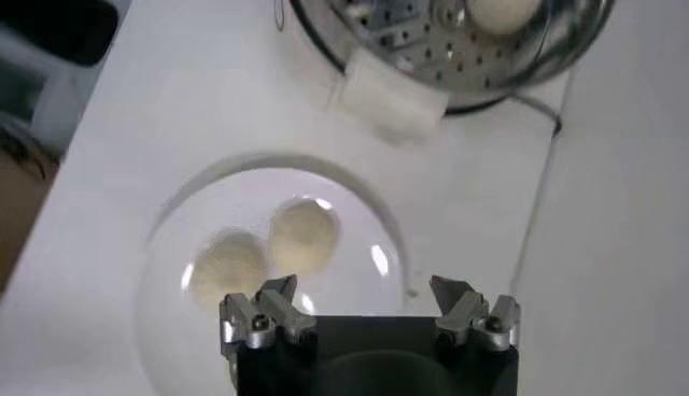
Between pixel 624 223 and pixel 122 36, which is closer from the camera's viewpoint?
pixel 122 36

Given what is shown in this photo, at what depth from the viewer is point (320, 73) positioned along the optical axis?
436mm

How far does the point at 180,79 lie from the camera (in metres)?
0.400

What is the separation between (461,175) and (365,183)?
5.43 inches

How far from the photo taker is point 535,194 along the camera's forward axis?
511mm

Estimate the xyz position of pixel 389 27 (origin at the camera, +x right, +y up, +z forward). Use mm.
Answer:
(37, 157, 321)

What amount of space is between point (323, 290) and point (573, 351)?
36.8cm

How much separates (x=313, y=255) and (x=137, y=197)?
20.7cm

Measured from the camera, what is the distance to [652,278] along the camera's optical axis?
1.744ft

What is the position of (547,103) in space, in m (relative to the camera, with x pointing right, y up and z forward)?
(0.296, 0.142, 0.521)

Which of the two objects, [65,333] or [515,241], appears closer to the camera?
[65,333]

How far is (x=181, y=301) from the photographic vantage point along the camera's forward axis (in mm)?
387

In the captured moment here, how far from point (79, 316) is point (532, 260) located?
56.6 cm

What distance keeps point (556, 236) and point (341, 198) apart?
1.095 feet

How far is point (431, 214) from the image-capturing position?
46.9 cm

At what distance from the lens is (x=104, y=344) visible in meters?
0.371

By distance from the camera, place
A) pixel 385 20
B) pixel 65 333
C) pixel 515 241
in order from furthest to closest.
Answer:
pixel 515 241, pixel 65 333, pixel 385 20

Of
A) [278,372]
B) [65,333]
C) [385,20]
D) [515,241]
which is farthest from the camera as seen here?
[515,241]

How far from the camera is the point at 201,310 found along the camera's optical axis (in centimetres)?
39.3

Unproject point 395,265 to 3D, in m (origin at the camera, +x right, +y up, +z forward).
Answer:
(0.059, -0.082, 0.442)

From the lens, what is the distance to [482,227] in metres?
0.487

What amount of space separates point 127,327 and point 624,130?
0.724 meters

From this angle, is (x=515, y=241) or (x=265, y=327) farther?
(x=515, y=241)
